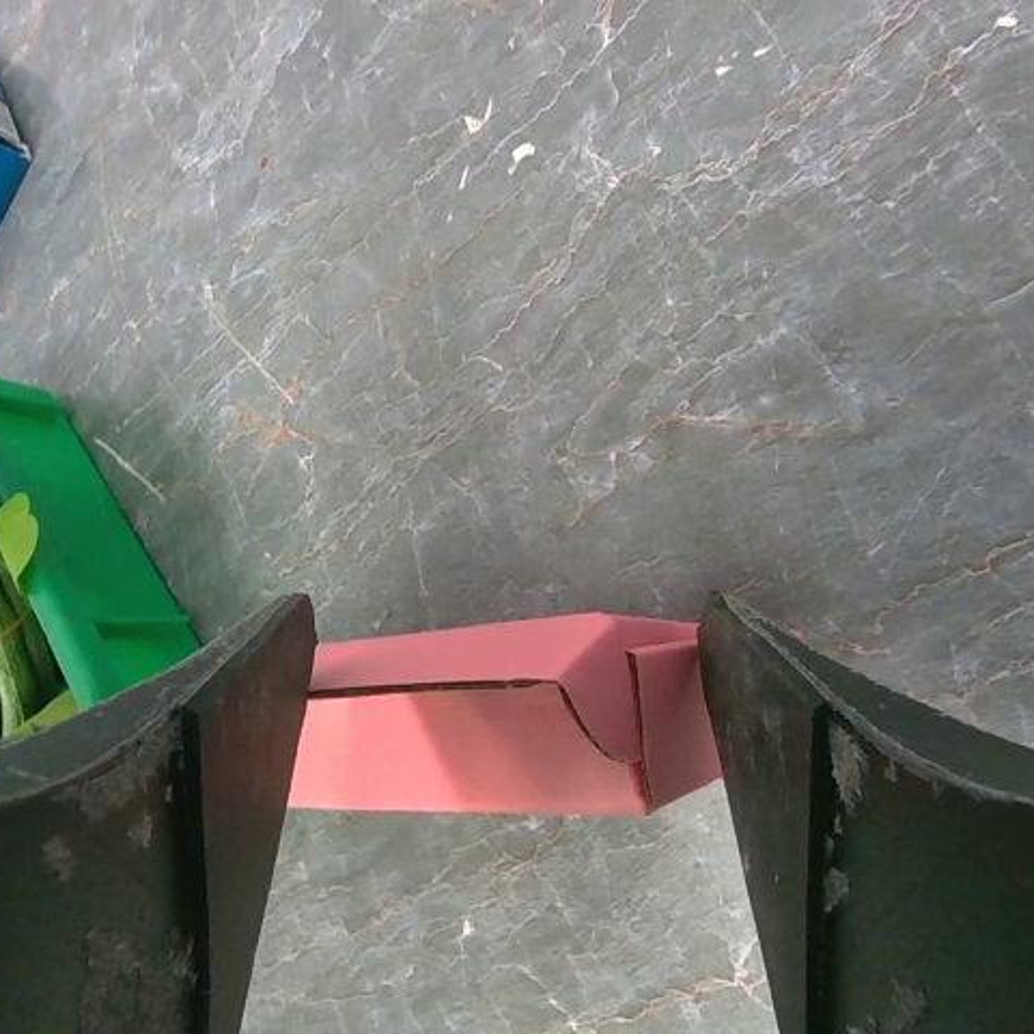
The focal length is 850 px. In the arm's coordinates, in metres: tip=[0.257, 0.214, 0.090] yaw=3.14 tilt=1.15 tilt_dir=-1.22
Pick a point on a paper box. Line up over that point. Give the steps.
Paper box: pixel (548, 716)
Where the gripper would land: (530, 621)
Gap right in the picture ≈ 0.012 m
Gap up in the picture ≈ -0.015 m
Picture right, in the arm's axes = (cos(yaw), sin(yaw)) = (cos(3.14), sin(3.14)) = (-1.000, 0.002)
Picture up, in the arm's axes = (-sin(yaw), cos(yaw)) = (-0.002, -1.000)
Move = gap right × picture right + gap up × picture up = 0.012 × (-1.000, 0.002) + (-0.015) × (-0.002, -1.000) = (-0.012, 0.015) m
Target = tip + move = (0.257, 0.214) + (-0.012, 0.015) = (0.245, 0.229) m
Distance to move = √((-0.012)² + 0.015²) = 0.019 m
Lined up before the move (within 0.02 m)? 0.019 < 0.02, so yes
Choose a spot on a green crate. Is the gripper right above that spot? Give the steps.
Green crate: pixel (117, 630)
Where the gripper would land: (530, 621)
Gap right in the picture ≈ -0.200 m
Gap up in the picture ≈ 0.002 m
Picture right, in the arm's axes = (cos(yaw), sin(yaw)) = (cos(3.14), sin(3.14)) = (-1.000, 0.002)
Picture up, in the arm's axes = (-sin(yaw), cos(yaw)) = (-0.002, -1.000)
Move = gap right × picture right + gap up × picture up = -0.200 × (-1.000, 0.002) + 0.002 × (-0.002, -1.000) = (0.200, -0.002) m
Target = tip + move = (0.257, 0.214) + (0.200, -0.002) = (0.457, 0.212) m
Distance to move = √(0.200² + (-0.002)²) = 0.200 m
Lined up (within 0.02 m)? 0.200 ≥ 0.02, so no
